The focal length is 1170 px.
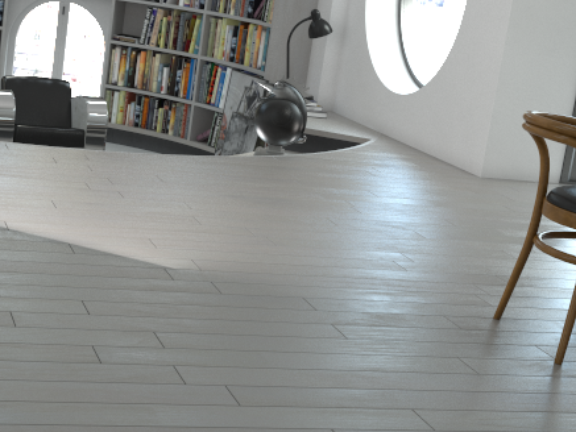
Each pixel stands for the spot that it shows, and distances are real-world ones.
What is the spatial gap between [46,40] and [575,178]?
28.6 metres

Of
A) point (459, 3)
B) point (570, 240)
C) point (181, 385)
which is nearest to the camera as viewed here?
point (181, 385)

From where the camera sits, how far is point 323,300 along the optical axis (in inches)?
157

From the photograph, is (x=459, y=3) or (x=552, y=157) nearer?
(x=552, y=157)

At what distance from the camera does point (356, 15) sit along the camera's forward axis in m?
8.67

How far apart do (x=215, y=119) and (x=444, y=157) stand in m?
2.83

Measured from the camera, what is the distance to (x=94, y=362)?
310cm

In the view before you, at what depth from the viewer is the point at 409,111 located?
7817mm

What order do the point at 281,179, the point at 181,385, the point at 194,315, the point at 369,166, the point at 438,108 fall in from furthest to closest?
the point at 438,108 → the point at 369,166 → the point at 281,179 → the point at 194,315 → the point at 181,385

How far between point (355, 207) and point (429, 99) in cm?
218

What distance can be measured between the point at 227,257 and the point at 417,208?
5.46ft

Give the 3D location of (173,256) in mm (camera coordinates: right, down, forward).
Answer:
(-418, 147, 4258)

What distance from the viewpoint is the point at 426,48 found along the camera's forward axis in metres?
23.7

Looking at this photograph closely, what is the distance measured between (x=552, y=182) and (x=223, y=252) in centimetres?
327

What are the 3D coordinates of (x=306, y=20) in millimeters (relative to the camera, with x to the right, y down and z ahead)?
(132, -1416, 8476)

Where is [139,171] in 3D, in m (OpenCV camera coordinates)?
(-0.73, -0.21, 5.66)

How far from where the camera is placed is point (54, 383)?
2914mm

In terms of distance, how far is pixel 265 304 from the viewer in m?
3.85

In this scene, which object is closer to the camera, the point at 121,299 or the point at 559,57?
the point at 121,299

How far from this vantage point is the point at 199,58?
9727mm

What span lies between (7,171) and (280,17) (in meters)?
4.12

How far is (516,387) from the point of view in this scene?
136 inches

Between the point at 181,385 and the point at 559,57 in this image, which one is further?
the point at 559,57
